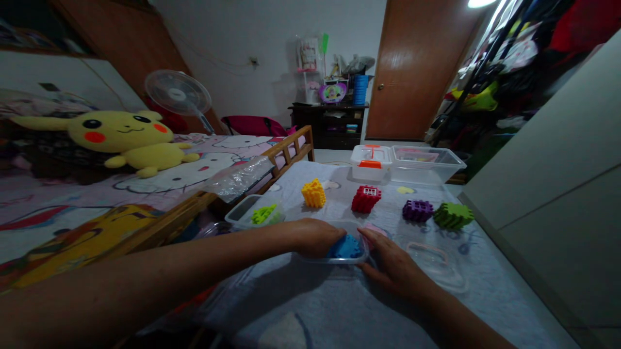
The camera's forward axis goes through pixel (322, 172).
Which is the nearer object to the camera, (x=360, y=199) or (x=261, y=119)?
(x=360, y=199)

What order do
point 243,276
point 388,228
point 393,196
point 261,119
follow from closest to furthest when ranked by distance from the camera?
point 243,276
point 388,228
point 393,196
point 261,119

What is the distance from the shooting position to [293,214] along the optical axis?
0.430 metres

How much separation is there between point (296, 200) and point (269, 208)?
0.118m

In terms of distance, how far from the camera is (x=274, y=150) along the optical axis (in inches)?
27.35

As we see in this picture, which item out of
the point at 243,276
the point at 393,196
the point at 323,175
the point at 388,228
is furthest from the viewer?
the point at 323,175

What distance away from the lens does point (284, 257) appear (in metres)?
0.319

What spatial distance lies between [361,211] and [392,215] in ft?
0.281

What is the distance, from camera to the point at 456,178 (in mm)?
1436

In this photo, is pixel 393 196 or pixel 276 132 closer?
pixel 393 196

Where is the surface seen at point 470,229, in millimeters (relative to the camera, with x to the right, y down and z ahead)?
(367, 189, 375)

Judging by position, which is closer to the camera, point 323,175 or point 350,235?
point 350,235

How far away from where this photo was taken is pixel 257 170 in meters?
0.561

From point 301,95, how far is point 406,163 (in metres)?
1.915

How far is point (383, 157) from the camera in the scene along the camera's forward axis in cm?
54.7

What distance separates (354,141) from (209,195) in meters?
1.770

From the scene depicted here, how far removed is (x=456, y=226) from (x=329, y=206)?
0.323 metres

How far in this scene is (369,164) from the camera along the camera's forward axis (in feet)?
1.630

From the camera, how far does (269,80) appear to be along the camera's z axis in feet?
6.224

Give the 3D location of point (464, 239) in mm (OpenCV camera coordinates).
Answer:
(329, 210, 350)

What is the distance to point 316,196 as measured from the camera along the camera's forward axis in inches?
16.14

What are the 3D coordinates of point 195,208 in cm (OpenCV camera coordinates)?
(-31.9, 12.0, 37.5)

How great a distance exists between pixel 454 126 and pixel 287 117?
7.259 feet
